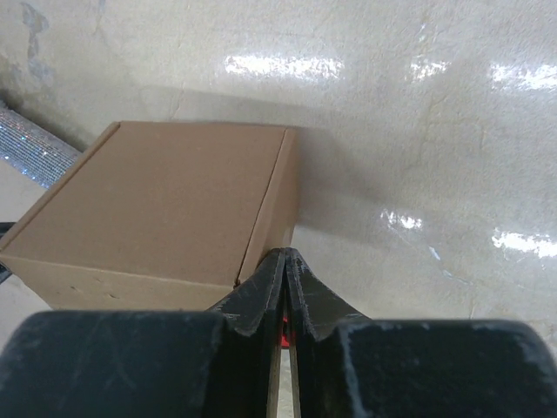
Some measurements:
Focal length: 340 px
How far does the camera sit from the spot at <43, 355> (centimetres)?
The camera is 3.2 cm from the spot at <43, 355>.
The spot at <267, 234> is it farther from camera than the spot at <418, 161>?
No.
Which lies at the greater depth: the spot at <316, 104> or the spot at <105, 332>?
The spot at <316, 104> is deeper.
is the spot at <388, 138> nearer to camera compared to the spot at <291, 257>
No.
